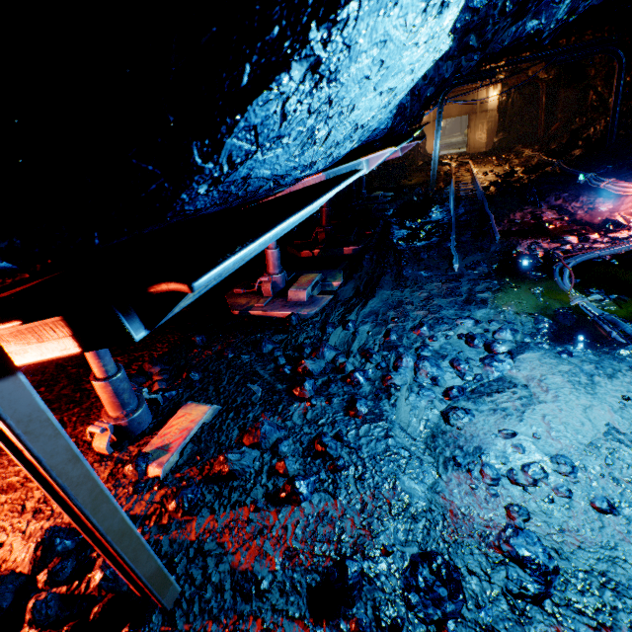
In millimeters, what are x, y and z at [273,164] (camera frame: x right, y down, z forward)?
(-131, -463, 965)

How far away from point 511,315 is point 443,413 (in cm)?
215

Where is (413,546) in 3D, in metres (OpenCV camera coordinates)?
(0.64, 1.52, 2.08)

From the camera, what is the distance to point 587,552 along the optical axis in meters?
1.88

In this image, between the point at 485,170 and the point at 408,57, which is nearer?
the point at 408,57

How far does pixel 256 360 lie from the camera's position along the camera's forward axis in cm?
411

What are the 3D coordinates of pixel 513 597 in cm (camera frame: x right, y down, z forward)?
(111, 158, 177)

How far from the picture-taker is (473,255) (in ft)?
20.5

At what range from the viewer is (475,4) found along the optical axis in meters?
3.77

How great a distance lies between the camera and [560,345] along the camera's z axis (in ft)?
11.9

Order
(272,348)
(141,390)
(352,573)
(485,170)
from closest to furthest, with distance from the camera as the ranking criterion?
(352,573), (141,390), (272,348), (485,170)

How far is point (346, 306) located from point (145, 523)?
147 inches

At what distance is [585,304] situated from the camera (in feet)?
13.9

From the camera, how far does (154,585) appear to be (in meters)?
1.74

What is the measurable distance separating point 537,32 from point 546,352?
13.2ft

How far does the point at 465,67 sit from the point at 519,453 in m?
5.23

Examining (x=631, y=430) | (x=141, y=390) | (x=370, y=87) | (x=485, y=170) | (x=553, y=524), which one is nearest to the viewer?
(x=370, y=87)

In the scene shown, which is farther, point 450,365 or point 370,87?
point 450,365

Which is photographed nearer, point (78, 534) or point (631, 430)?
point (78, 534)

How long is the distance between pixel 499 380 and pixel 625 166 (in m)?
10.2

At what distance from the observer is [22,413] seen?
107 cm

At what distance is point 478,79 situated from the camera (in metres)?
10.2

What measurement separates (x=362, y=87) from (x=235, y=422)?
2.91 meters
